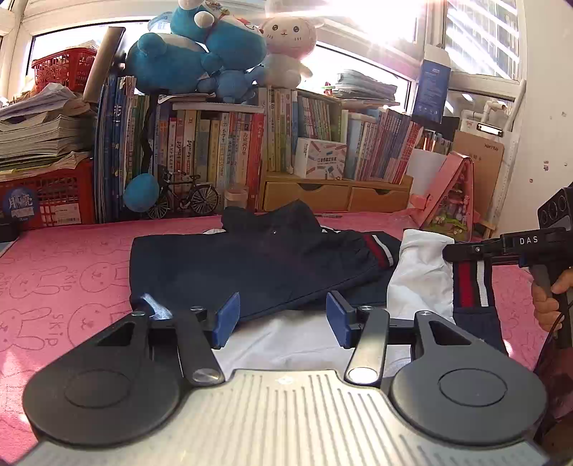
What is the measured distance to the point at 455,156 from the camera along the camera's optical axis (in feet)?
2.025

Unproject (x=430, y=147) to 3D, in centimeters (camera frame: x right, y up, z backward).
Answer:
(46.4, 27.4, -74.0)

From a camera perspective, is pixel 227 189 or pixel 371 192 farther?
pixel 371 192

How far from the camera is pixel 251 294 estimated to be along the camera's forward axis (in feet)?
0.975

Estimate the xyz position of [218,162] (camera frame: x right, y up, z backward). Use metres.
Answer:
(-0.151, 0.157, -0.576)

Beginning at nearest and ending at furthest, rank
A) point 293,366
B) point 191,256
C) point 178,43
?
point 293,366 → point 191,256 → point 178,43

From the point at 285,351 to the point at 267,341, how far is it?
2.2 centimetres

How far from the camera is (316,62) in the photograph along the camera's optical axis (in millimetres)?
700

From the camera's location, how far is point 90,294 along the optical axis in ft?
0.882

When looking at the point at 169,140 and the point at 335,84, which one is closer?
the point at 169,140

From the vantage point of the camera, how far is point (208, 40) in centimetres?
44.7

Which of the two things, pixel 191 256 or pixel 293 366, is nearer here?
pixel 293 366

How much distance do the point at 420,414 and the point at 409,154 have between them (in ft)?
2.897

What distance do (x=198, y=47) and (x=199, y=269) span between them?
46.8 centimetres

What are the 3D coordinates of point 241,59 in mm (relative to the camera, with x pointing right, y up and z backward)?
(-95, 374, -486)

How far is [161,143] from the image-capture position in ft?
1.600

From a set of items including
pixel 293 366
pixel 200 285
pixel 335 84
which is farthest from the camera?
pixel 335 84

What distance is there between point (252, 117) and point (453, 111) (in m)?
0.788

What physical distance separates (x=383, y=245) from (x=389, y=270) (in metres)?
0.063

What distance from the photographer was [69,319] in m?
0.220

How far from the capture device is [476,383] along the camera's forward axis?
0.149 ft

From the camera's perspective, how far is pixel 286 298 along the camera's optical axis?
30.2 centimetres

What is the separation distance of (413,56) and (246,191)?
89.5 centimetres
